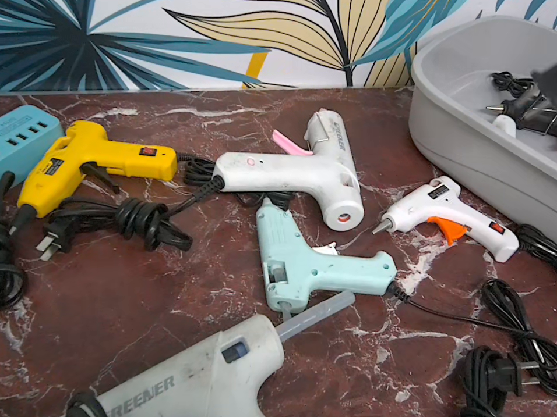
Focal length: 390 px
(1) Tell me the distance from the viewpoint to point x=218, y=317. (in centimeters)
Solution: approx. 31.8 cm
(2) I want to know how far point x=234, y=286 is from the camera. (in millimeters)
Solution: approx. 337 mm
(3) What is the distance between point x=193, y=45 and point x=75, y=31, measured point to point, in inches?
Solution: approx. 5.2 in
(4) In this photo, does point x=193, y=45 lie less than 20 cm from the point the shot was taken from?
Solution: no
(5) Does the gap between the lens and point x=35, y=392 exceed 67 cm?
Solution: no
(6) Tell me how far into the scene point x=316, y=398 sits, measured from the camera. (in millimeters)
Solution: approx. 285 mm
